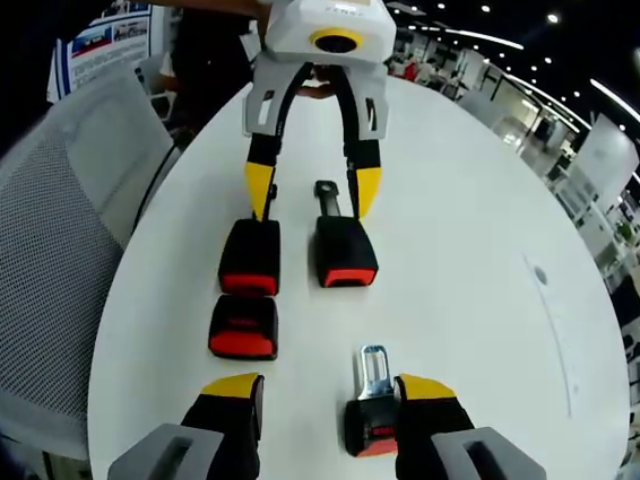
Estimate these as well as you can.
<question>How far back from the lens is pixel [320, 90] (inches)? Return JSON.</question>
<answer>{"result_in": 7.7}</answer>
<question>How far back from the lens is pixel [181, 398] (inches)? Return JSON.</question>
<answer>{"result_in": 5.2}</answer>
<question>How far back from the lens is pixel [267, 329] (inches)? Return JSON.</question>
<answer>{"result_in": 6.2}</answer>
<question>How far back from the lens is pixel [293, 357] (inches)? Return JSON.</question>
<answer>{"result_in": 6.8}</answer>
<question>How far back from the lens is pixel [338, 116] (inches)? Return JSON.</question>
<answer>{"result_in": 19.8}</answer>
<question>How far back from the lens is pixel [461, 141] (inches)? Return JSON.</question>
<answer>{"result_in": 23.7}</answer>
